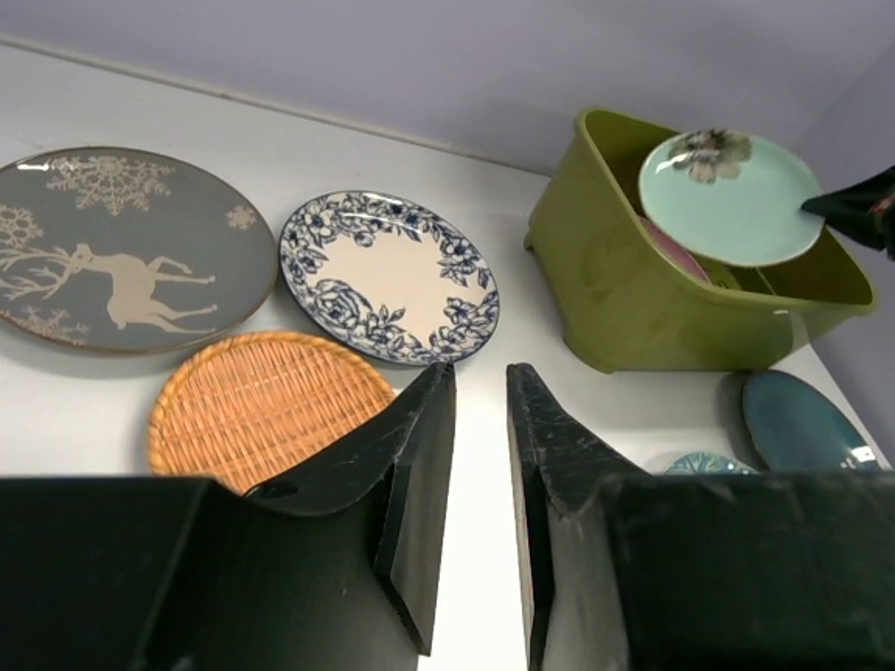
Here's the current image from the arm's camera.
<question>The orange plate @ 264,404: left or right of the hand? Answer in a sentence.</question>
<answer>From the hand's current position, the orange plate @ 264,404 is to the left.</answer>
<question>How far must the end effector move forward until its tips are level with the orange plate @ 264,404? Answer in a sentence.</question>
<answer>Only counting the approach direction, the orange plate @ 264,404 is forward of the fingertip plane by 139 millimeters.</answer>
